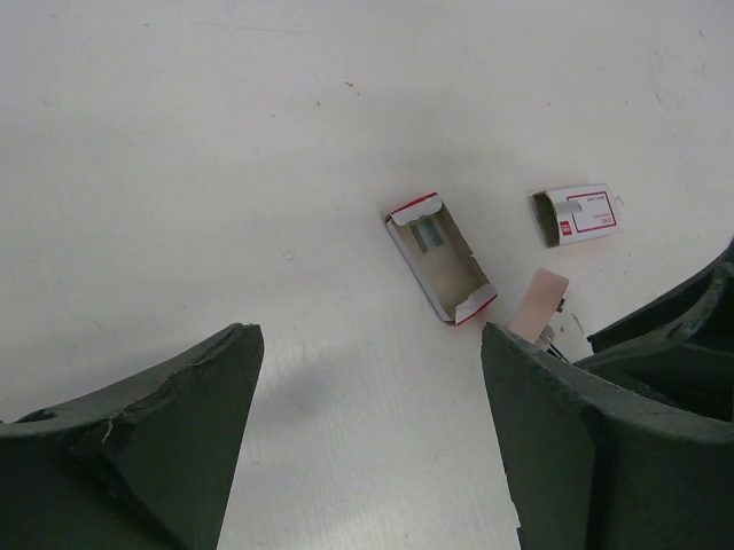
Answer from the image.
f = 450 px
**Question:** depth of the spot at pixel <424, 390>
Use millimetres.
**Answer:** 245 mm.

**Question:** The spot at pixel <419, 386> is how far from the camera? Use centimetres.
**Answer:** 24.4 cm.

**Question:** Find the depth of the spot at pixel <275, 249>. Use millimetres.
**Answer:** 232 mm.

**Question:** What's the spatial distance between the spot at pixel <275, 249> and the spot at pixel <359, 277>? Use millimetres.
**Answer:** 48 mm.

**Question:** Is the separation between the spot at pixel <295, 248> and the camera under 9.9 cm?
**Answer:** No.

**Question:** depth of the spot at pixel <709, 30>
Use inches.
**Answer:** 19.6 in.

